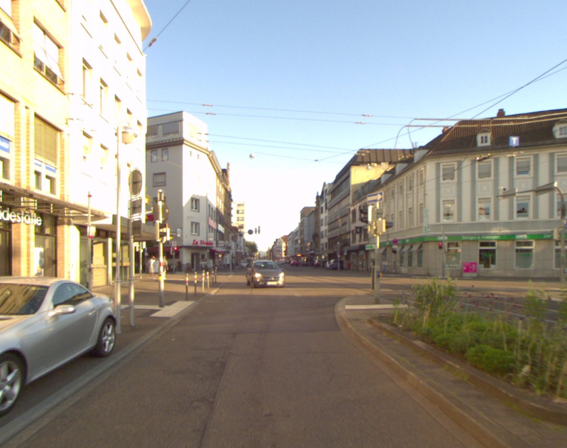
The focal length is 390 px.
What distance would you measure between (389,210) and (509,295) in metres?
33.5

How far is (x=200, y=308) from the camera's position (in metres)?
12.9

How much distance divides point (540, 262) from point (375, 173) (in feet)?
128

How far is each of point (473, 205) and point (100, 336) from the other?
37187 millimetres

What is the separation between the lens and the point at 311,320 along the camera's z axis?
1007 cm

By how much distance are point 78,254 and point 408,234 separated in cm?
3533

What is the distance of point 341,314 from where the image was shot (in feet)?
35.9

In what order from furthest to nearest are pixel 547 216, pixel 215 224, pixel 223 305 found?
pixel 215 224
pixel 547 216
pixel 223 305

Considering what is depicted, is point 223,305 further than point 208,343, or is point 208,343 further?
point 223,305

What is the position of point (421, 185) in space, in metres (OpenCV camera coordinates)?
(13.48, -3.58, 40.71)

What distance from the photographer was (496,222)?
36305 mm

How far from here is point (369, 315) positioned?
1073 centimetres

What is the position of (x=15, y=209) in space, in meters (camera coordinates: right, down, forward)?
(-8.02, -0.41, 11.39)

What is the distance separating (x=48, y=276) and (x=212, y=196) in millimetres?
44471

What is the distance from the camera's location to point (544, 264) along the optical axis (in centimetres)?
3469

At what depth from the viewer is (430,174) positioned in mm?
38633

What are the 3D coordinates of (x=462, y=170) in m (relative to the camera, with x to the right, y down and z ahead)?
(16.11, -4.59, 37.67)

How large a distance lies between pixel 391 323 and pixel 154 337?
5255mm

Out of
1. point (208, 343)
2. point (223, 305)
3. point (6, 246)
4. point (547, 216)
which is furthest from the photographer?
point (547, 216)

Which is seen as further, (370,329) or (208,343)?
(370,329)

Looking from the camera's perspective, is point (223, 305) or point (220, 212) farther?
point (220, 212)

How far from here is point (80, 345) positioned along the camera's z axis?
516cm

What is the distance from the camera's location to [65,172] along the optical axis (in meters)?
14.8
